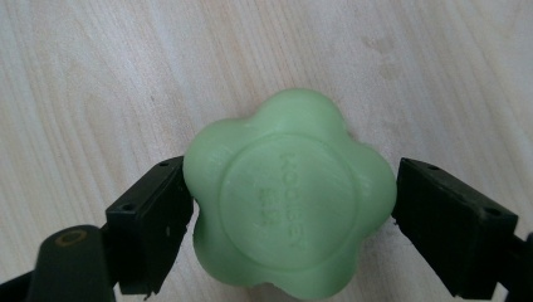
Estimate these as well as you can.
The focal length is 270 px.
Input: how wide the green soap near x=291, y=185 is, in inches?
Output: About 2 inches.
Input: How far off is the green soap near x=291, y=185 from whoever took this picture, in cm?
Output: About 7 centimeters.
